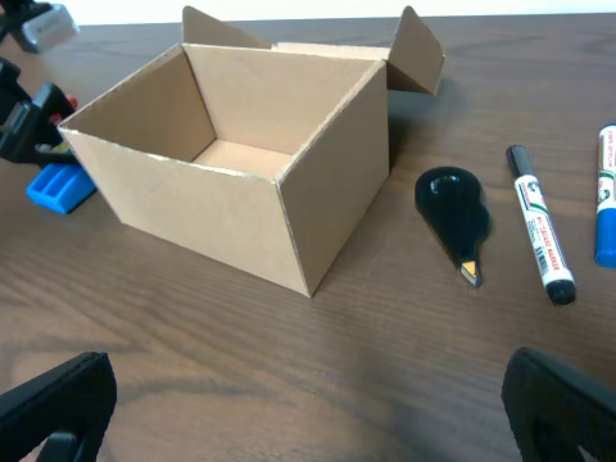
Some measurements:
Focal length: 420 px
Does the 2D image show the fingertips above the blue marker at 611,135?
No.

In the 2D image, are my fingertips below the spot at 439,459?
No.

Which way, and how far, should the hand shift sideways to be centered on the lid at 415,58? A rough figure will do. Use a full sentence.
I need to move sideways to line up with the lid at 415,58, and the move is 0.08 m right.

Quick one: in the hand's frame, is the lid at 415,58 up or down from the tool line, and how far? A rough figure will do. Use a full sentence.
The TCP, moving up or down in the gripper frame to center on the lid at 415,58, needs to go 0.06 m up.

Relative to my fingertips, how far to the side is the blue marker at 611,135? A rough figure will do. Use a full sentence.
The sideways correction needed to align the end effector with the blue marker at 611,135 is 0.23 m right.

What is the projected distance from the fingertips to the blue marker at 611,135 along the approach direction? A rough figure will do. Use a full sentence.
The axial distance from the jaws to the blue marker at 611,135 is 0.24 m.

